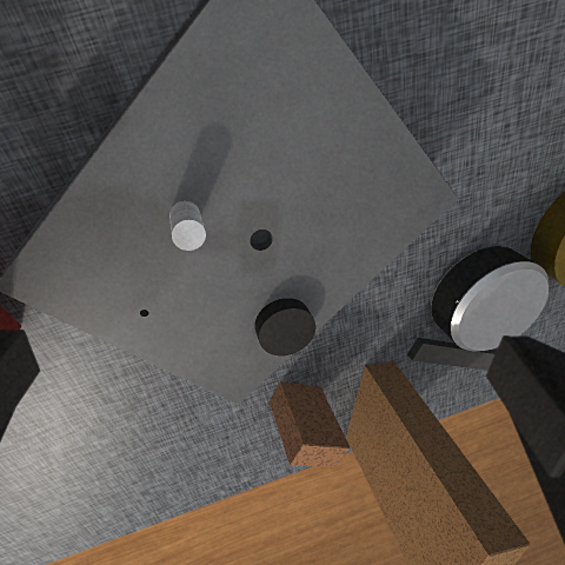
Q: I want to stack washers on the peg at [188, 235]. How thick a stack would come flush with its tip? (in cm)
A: ~2.4 centimeters.
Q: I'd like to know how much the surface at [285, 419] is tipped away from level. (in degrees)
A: ~90°.
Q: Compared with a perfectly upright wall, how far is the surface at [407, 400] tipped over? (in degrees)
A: ~0°.
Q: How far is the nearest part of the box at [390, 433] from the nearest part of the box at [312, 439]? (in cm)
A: ~3.9 centimeters.
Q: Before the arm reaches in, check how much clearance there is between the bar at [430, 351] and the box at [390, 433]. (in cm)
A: ~1.3 centimeters.
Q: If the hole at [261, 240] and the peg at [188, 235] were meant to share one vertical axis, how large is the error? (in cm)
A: ~4.4 centimeters.
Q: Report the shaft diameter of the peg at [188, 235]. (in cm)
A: ~1.5 centimeters.
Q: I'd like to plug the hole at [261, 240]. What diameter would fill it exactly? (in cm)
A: ~1.3 centimeters.
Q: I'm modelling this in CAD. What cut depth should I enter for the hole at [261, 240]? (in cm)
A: ~0.9 centimeters.
